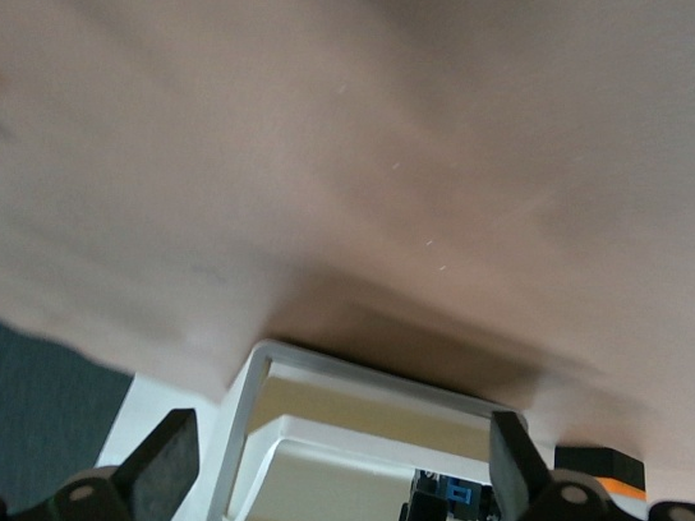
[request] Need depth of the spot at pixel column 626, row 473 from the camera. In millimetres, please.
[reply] 547 millimetres
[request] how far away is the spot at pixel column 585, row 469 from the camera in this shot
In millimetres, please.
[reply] 562 millimetres
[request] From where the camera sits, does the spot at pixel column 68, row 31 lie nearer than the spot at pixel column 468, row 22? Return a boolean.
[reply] false
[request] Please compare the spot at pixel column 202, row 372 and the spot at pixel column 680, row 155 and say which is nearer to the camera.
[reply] the spot at pixel column 680, row 155
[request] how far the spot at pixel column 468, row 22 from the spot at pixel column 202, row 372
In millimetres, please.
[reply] 608 millimetres
